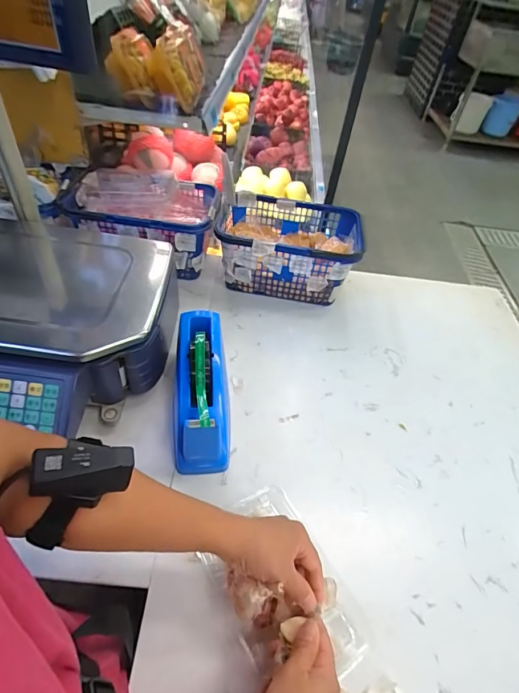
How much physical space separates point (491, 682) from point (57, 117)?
45.01 inches

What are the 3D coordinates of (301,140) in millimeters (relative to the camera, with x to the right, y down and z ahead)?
(200, -982, 1829)

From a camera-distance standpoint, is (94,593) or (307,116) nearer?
(94,593)

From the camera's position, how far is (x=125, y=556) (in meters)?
0.436

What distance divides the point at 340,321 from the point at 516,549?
431mm

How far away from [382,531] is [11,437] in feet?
1.400

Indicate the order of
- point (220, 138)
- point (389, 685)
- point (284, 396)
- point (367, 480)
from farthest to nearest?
1. point (220, 138)
2. point (284, 396)
3. point (367, 480)
4. point (389, 685)

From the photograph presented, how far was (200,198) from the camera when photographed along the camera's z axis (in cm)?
81.9

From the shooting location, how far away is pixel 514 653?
0.411 meters

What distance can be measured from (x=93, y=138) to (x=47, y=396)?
3.209 ft

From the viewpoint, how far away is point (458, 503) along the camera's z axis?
520mm

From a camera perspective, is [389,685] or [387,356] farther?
[387,356]

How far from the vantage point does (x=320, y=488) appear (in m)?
0.506

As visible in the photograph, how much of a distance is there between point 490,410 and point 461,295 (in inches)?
11.60

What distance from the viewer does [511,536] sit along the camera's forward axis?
49.6cm

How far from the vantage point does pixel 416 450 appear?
56.6 cm

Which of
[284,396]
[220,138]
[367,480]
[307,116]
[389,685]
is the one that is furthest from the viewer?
[307,116]

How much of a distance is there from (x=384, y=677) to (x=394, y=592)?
0.262 ft

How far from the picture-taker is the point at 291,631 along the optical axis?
0.360m

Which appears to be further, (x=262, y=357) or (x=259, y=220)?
(x=259, y=220)

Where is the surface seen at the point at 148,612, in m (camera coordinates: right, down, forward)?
(-0.118, 0.281, 0.405)

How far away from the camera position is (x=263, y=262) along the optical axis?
2.296ft

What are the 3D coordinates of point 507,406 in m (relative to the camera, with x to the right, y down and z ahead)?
(0.406, 0.099, 0.629)
